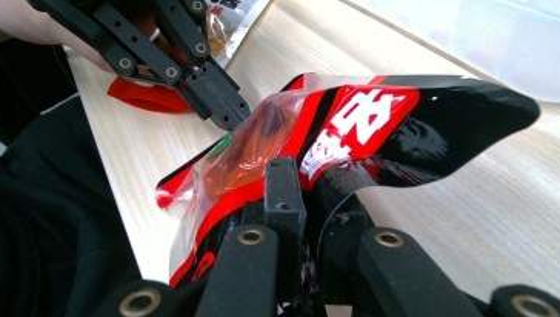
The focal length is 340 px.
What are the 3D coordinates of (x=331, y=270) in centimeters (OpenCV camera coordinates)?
(1.2, 2.5, 7.7)

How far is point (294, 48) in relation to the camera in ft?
0.734

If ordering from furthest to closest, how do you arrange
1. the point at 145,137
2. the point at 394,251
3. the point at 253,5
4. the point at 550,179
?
the point at 253,5, the point at 145,137, the point at 550,179, the point at 394,251

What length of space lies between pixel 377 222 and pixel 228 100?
0.317 ft

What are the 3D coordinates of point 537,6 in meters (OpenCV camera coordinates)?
(0.089, -0.052, 0.118)

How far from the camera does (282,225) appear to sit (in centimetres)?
7.4

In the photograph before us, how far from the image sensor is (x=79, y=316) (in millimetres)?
247

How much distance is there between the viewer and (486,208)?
0.138 m

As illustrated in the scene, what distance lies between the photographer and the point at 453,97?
71 mm

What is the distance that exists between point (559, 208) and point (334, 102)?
0.344ft

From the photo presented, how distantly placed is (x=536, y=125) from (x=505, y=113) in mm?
106

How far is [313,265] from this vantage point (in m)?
0.079

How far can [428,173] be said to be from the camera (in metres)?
0.079

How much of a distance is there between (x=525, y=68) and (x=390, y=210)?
0.080 m

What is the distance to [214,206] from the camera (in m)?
0.113

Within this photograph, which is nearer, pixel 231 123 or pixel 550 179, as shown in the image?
pixel 550 179

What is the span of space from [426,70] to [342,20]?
7.1 cm

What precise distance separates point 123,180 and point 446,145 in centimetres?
19.2

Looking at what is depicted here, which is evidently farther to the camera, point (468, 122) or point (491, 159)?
point (491, 159)

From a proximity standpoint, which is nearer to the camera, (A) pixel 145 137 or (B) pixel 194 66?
(B) pixel 194 66

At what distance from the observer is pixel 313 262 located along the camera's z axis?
7.9 centimetres

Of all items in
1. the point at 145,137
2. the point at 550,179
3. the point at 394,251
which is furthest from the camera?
the point at 145,137

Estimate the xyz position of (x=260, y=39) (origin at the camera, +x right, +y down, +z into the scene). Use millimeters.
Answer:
(-14, -86, 240)
